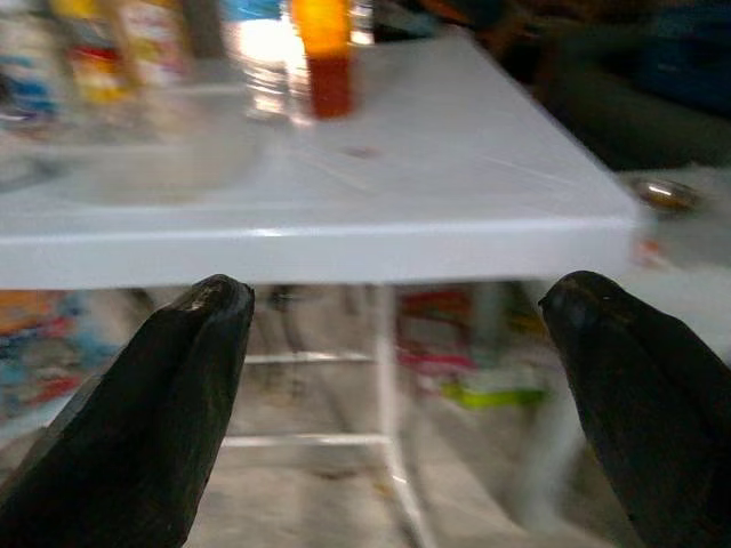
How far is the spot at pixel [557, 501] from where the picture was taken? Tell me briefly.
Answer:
Roughly 0.87 m from the viewpoint.
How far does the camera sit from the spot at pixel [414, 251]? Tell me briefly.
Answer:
Maybe 0.30 m.
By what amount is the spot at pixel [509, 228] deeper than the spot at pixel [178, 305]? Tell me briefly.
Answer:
Close to 0.21 m.
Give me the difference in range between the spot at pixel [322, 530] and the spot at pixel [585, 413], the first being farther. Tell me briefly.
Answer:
0.76 m, approximately.
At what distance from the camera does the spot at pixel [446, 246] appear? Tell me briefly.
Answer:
About 0.30 m.
